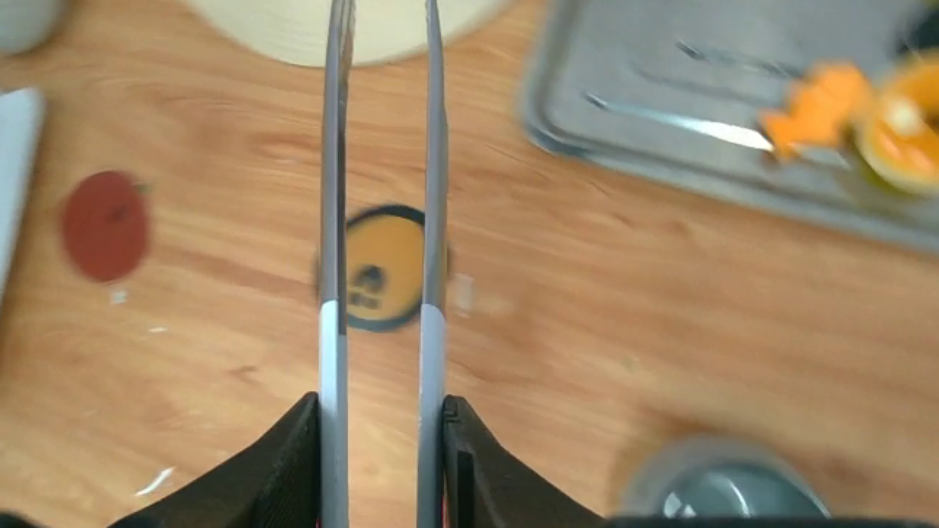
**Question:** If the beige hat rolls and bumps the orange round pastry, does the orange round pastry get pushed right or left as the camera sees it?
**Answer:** Right

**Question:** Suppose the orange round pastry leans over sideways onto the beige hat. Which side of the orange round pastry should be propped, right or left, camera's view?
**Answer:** Left

